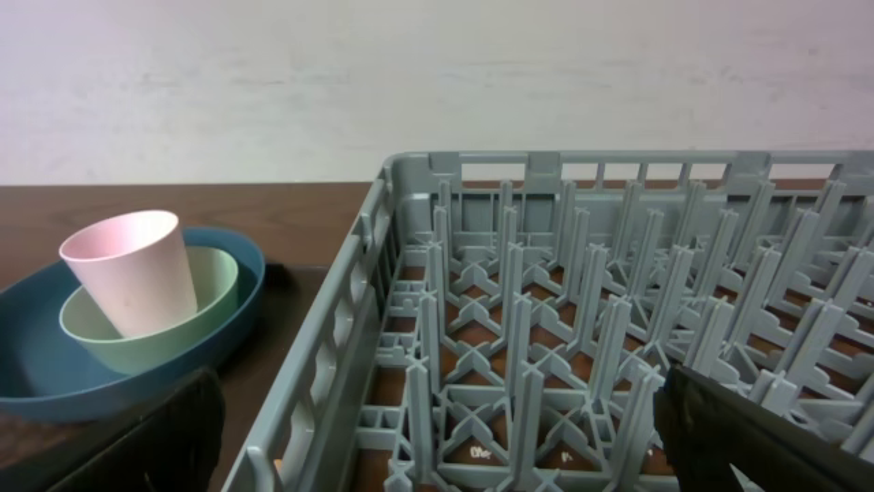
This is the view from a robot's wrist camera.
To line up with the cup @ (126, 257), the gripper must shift left.
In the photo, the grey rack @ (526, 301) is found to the right of the gripper.
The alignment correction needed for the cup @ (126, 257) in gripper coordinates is 20.5 cm to the left and 5.8 cm down.
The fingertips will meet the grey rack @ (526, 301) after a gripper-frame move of 5.1 cm to the right, 5.9 cm down and 13.8 cm forward.
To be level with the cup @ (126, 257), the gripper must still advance 18.9 cm.
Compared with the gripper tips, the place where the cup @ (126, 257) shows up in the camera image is higher.
